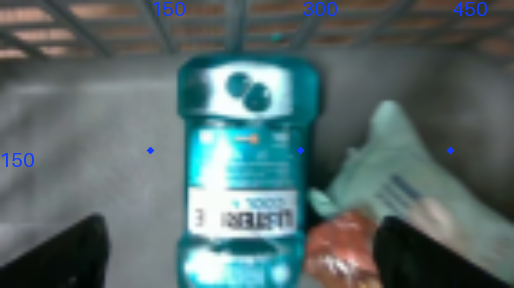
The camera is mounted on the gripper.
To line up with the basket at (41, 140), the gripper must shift left.
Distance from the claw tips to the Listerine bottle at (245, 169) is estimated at 7.8 centimeters.
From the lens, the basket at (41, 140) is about 20.5 centimeters away.
